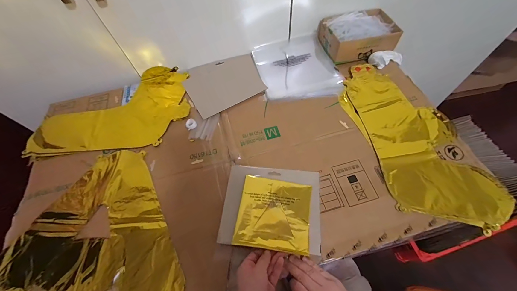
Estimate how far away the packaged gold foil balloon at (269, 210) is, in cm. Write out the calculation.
Edge pixels: (222, 210), (319, 210)
True size ≈ 19.8 cm
Size in pixels = 319 - 222 = 97 px
Focal length ≈ 220 px
Distance = focal length * true size / size in pixels = 220 * 19.8 / 97 = 44.9 cm
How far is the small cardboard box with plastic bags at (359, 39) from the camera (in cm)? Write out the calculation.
Edge pixels: (320, 44), (401, 29)
True size ≈ 23.4 cm
Size in pixels = sqrt((401 - 320)^2 + (44 - 29)^2) = 82 px
Distance = focal length * true size / size in pixels = 220 * 23.4 / 82 = 62.8 cm
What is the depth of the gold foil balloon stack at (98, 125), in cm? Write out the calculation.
Edge pixels: (22, 157), (187, 77)
True size ≈ 49.4 cm
Size in pixels = sqrt((187 - 22)^2 + (157 - 77)^2) = 183 px
Distance = focal length * true size / size in pixels = 220 * 49.4 / 183 = 59.4 cm
